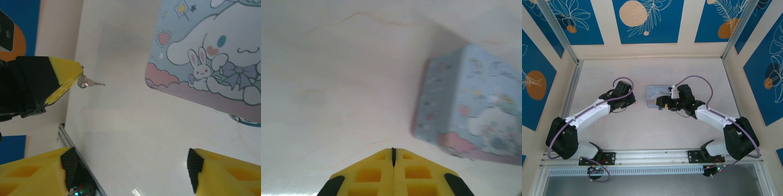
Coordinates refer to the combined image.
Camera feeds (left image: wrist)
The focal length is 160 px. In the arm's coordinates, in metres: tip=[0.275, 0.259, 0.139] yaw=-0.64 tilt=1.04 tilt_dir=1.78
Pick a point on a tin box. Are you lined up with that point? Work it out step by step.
Tin box: pixel (212, 53)
Going straight down, the gripper lands at: (225, 140)
Error right in the picture ≈ 0.026 m (measured in the arm's xy plane; from this camera angle, the point appears left of the landing spot)
Error up in the picture ≈ 0.068 m
Picture right, in the arm's axes = (cos(yaw), sin(yaw)) = (cos(-0.64), sin(-0.64)) = (0.802, -0.597)
Picture up, in the arm's axes = (-sin(yaw), cos(yaw)) = (0.597, 0.802)
Move = error right * picture right + error up * picture up = 0.026 * (0.802, -0.597) + 0.068 * (0.597, 0.802) = (0.061, 0.039) m
New position = tip + move = (0.275, 0.259) + (0.061, 0.039) = (0.336, 0.298) m
Distance to move = sqrt(0.061^2 + 0.039^2) = 0.072 m
Lined up (within 0.02 m)? 0.072 >= 0.02, so no
